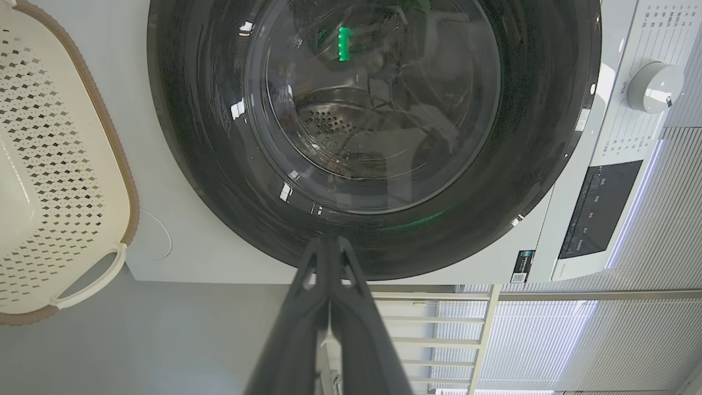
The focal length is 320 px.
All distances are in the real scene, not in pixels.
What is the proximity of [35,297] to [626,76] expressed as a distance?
2.022ft

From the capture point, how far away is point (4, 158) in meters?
0.344

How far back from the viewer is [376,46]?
345mm

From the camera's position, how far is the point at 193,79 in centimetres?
31.9

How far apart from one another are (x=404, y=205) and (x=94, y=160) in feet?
1.268

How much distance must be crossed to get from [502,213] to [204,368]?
0.790m

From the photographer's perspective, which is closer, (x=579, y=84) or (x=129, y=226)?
(x=579, y=84)

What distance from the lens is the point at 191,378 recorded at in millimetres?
729

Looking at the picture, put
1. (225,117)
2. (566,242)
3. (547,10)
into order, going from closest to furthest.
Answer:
(547,10) < (225,117) < (566,242)

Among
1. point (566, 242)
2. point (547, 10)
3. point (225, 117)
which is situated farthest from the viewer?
point (566, 242)

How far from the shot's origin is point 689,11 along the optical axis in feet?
0.914

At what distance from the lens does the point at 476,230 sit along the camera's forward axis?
38.5 cm

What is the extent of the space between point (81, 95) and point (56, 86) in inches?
1.00

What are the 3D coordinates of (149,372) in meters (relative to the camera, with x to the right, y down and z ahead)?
(-0.382, 0.332, 0.591)

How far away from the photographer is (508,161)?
352 mm

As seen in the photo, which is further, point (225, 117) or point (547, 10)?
point (225, 117)

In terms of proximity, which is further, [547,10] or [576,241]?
[576,241]

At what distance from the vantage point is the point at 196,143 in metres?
0.350

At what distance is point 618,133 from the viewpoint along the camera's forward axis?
34.6cm

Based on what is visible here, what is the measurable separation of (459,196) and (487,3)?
0.649ft

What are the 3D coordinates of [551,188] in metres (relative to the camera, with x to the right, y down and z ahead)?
(0.233, -0.010, 0.384)

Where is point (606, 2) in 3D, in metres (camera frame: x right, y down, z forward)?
(0.230, -0.175, 0.284)

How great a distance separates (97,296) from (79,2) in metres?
0.407
